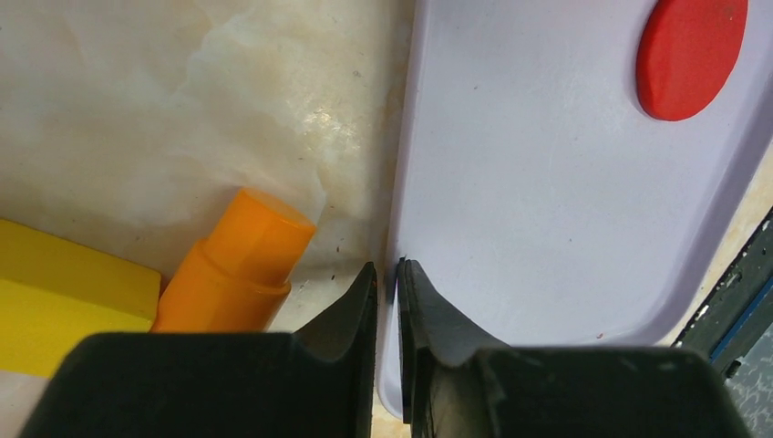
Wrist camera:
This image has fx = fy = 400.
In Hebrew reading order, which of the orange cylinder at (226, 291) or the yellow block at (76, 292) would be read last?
the yellow block
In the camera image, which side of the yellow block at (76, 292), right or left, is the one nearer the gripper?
right
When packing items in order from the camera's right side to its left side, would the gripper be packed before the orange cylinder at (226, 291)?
yes
